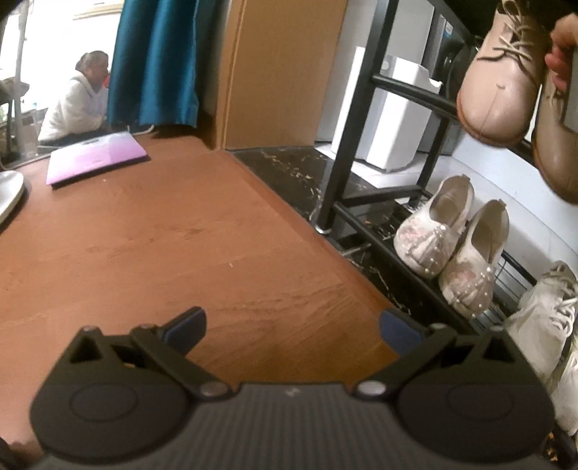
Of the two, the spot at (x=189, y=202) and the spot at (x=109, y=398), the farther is the spot at (x=189, y=202).
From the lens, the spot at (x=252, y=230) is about 41.9 centimetres away.
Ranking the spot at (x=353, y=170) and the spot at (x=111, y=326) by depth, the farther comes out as the spot at (x=353, y=170).
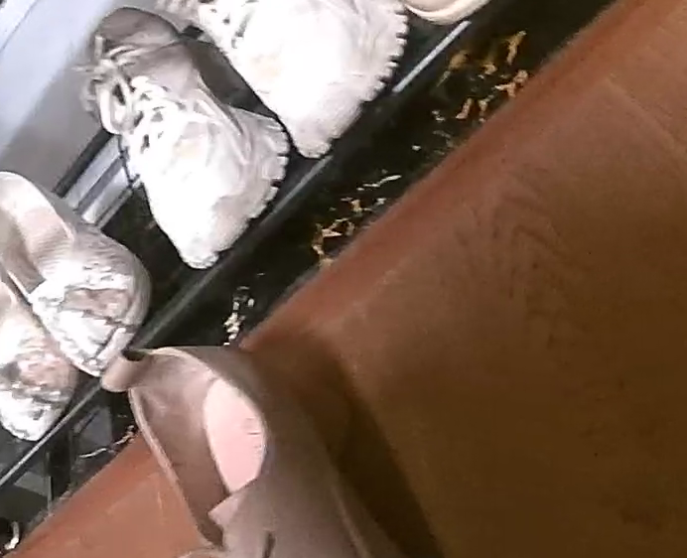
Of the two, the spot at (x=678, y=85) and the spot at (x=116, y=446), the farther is the spot at (x=116, y=446).
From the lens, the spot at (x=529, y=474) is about 32.4 centimetres away.
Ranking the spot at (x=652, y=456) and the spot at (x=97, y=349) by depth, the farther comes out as the spot at (x=97, y=349).
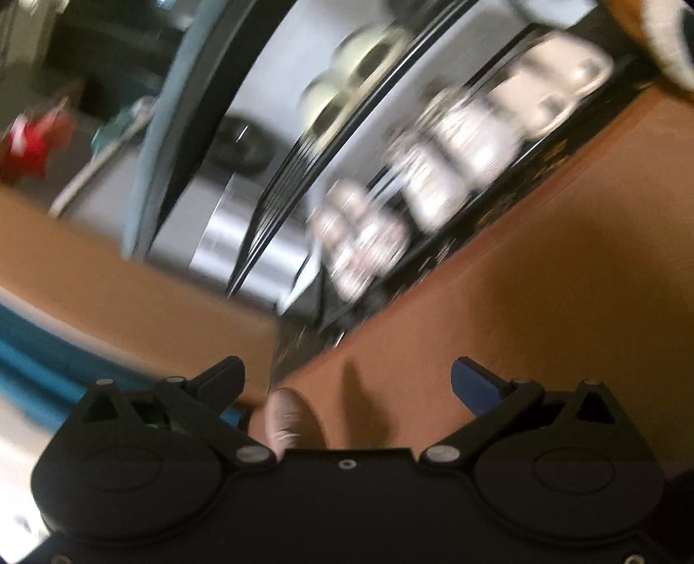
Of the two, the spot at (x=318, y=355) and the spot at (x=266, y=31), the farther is the spot at (x=318, y=355).
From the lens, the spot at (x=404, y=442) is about 44.7 centimetres away.
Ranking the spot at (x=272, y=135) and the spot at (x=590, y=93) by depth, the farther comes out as the spot at (x=272, y=135).
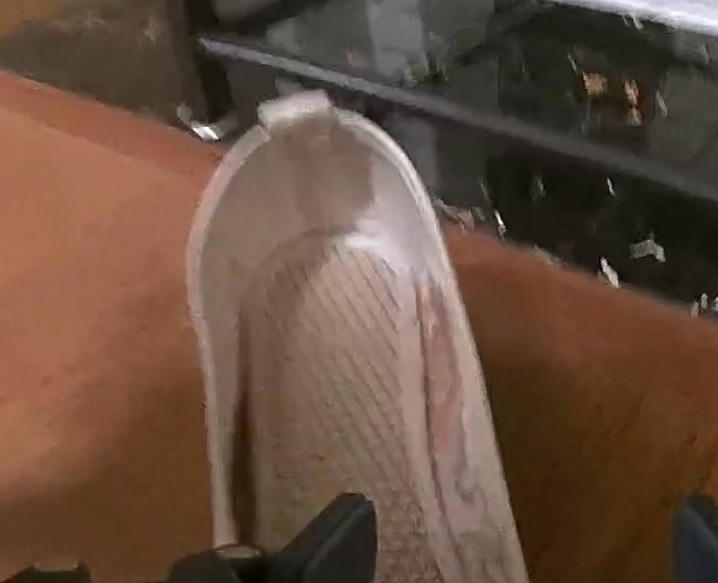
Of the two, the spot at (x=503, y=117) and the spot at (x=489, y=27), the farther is the spot at (x=489, y=27).
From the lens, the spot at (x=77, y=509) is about 28.1 centimetres away.
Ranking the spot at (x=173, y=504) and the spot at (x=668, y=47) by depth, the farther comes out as the spot at (x=668, y=47).
